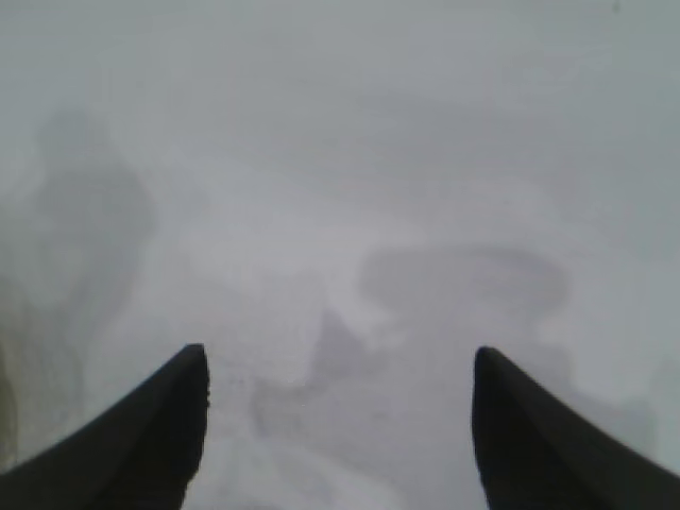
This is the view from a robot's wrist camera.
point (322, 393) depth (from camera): 0.242 m
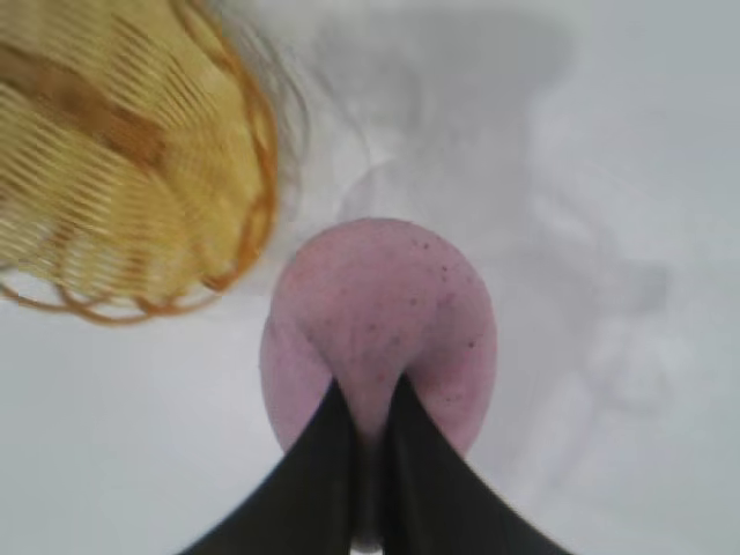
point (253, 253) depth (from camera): 0.193 m
